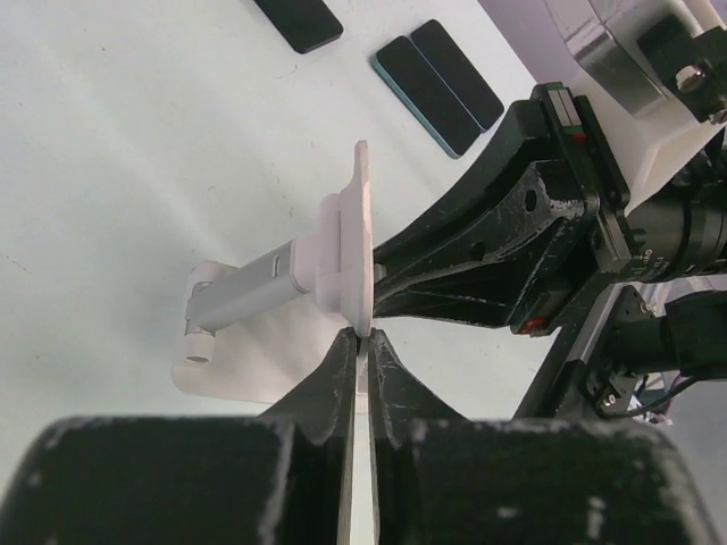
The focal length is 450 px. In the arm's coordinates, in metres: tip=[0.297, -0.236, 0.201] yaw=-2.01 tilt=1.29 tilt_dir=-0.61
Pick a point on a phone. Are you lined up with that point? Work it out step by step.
Phone: pixel (400, 63)
Where the gripper would land, going straight down: (227, 388)
Error right in the image: about 0.148 m
Error up in the image: about 0.359 m
Image right, in the arm's axes = (cos(yaw), sin(yaw)) = (cos(-2.01), sin(-2.01)) = (-0.425, -0.905)
Image up, in the arm's axes = (-sin(yaw), cos(yaw)) = (0.905, -0.425)
Move = error right * image right + error up * image up = 0.148 * (-0.425, -0.905) + 0.359 * (0.905, -0.425) = (0.262, -0.287) m
Goal = tip + move = (0.297, -0.236) + (0.262, -0.287) = (0.559, -0.523) m
Length of the move = sqrt(0.262^2 + (-0.287)^2) = 0.389 m
Lined up (within 0.02 m)? 0.389 >= 0.02, so no
